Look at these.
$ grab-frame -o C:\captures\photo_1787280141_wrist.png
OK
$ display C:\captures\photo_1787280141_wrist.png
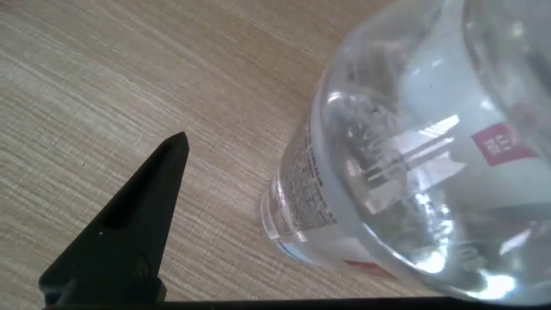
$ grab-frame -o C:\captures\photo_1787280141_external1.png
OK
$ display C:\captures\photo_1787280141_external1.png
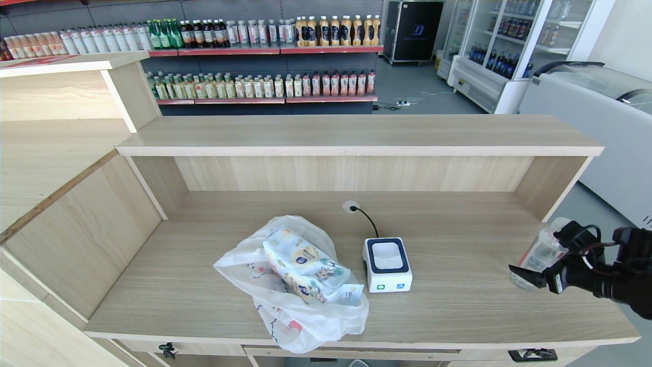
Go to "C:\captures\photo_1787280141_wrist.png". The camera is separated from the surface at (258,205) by 193 millimetres.
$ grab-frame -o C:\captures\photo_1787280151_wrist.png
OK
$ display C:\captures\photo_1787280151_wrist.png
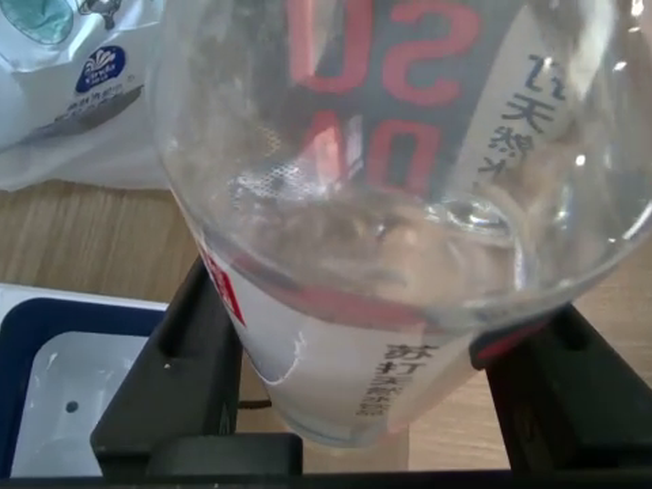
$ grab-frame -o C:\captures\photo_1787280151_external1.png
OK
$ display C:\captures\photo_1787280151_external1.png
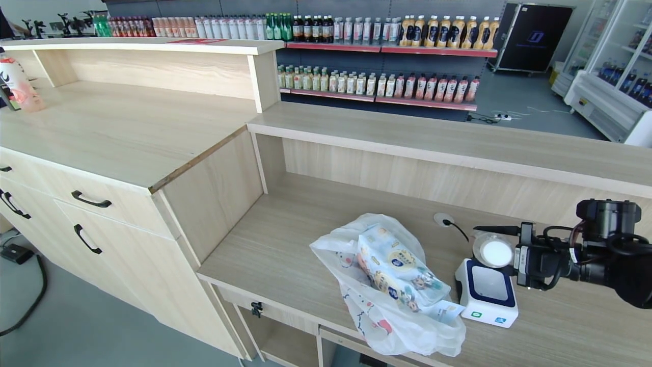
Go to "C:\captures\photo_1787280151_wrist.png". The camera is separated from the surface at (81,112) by 157 millimetres.
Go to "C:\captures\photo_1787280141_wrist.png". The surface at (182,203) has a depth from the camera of 184 millimetres.
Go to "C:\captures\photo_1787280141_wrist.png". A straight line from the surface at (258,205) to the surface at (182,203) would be 51 millimetres long.
